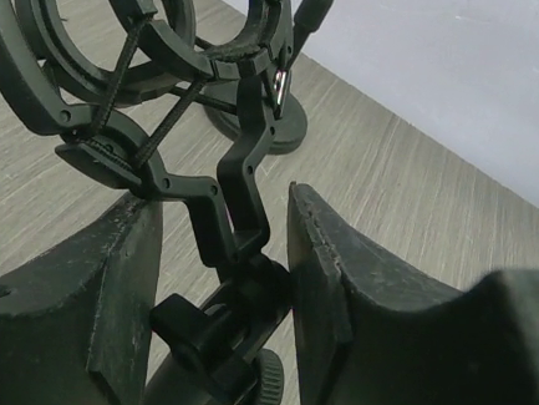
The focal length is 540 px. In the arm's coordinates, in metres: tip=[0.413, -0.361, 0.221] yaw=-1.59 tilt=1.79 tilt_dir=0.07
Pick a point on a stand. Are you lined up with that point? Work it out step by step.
Stand: pixel (237, 200)
Where the gripper would land if lowered straight down: (221, 192)
Gap right in the picture ≈ 0.003 m
Gap up in the picture ≈ -0.007 m
Picture right, in the arm's axes = (cos(yaw), sin(yaw)) = (cos(-1.59), sin(-1.59)) = (-0.019, -1.000)
Picture up, in the arm's axes = (-sin(yaw), cos(yaw)) = (1.000, -0.019)
Move = gap right × picture right + gap up × picture up = 0.003 × (-0.019, -1.000) + (-0.007) × (1.000, -0.019) = (-0.007, -0.003) m
New position = tip + move = (0.413, -0.361) + (-0.007, -0.003) = (0.406, -0.364) m
Distance to move = √((-0.007)² + (-0.003)²) = 0.008 m
Lined up (within 0.02 m)? 0.008 < 0.02, so yes
